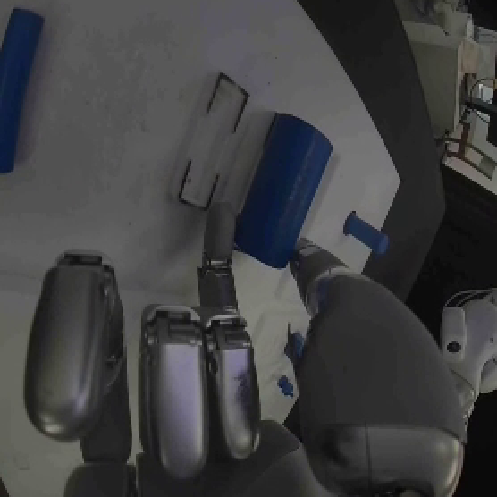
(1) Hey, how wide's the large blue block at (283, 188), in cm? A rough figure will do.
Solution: Roughly 3 cm.
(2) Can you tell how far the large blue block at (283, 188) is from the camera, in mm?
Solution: Roughly 119 mm.
